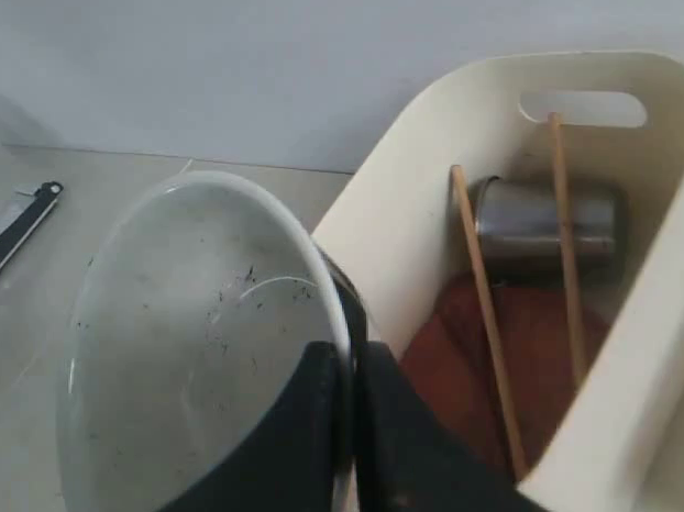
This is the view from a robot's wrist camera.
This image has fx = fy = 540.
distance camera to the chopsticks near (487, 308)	34.6cm
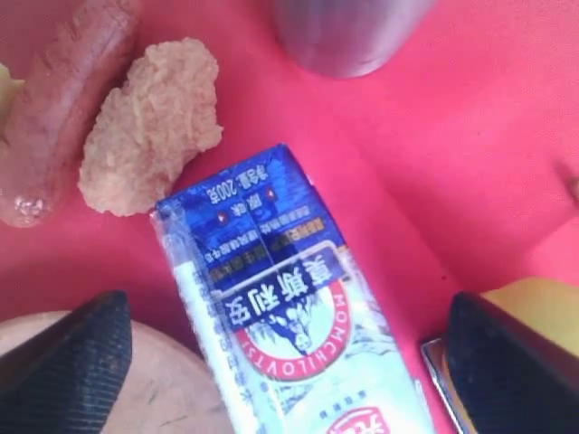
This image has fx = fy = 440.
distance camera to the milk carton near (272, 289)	12.4cm
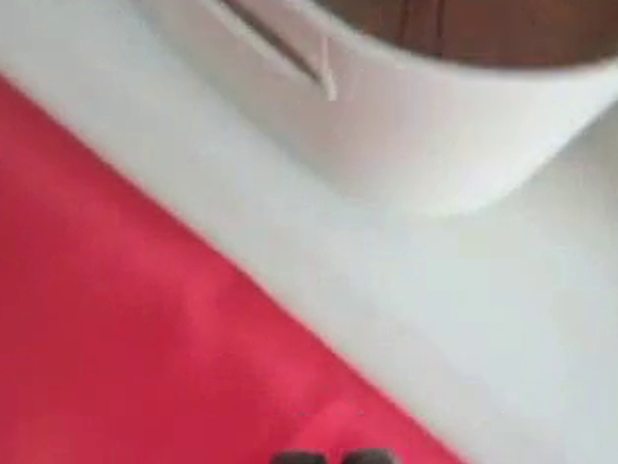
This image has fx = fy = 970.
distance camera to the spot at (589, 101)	18.3cm
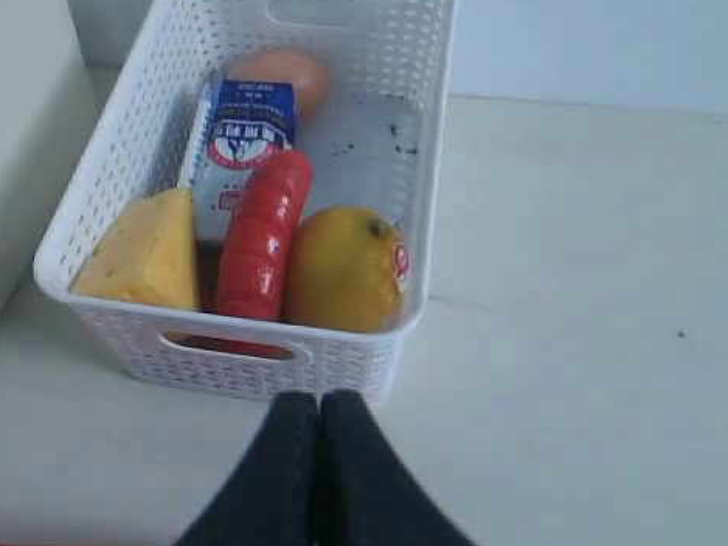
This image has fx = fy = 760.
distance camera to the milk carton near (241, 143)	35.5cm
